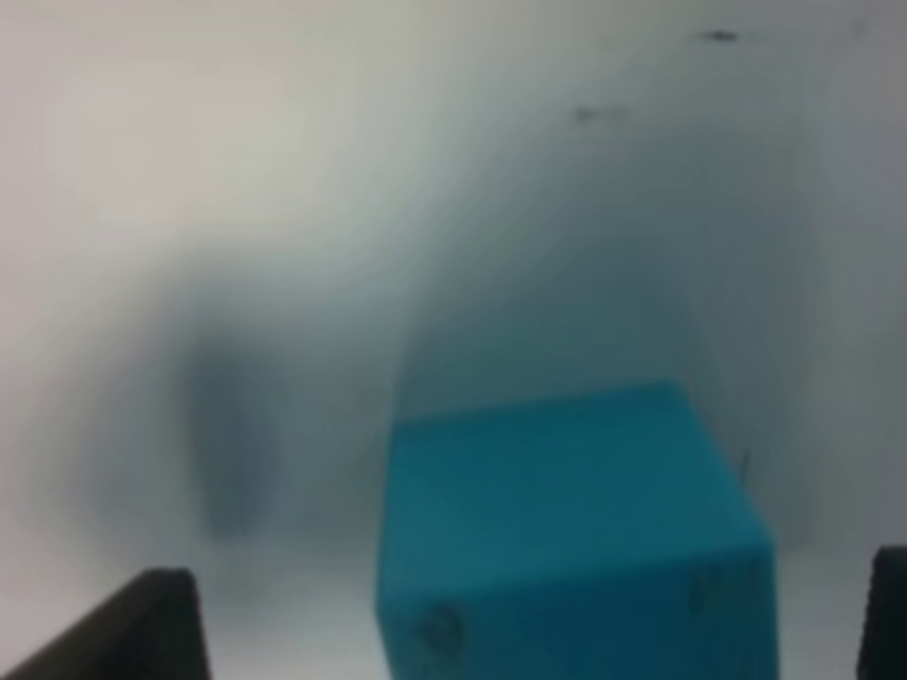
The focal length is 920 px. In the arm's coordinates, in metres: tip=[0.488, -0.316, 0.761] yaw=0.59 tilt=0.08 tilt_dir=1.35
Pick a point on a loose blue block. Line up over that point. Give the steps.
Loose blue block: pixel (576, 553)
Going straight down, the gripper lands at: (523, 611)
Gap right in the picture ≈ 0.004 m
Gap up in the picture ≈ 0.022 m
Picture right, in the arm's axes = (cos(yaw), sin(yaw)) = (cos(0.59), sin(0.59)) = (0.831, 0.556)
Picture up, in the arm's axes = (-sin(yaw), cos(yaw)) = (-0.556, 0.831)
Move = gap right × picture right + gap up × picture up = 0.004 × (0.831, 0.556) + 0.022 × (-0.556, 0.831) = (-0.009, 0.021) m
New position = tip + move = (0.488, -0.316) + (-0.009, 0.021) = (0.479, -0.295) m
Distance to move = √((-0.009)² + 0.021²) = 0.023 m
Lined up already (within 0.02 m)? 0.023 ≥ 0.02, so no
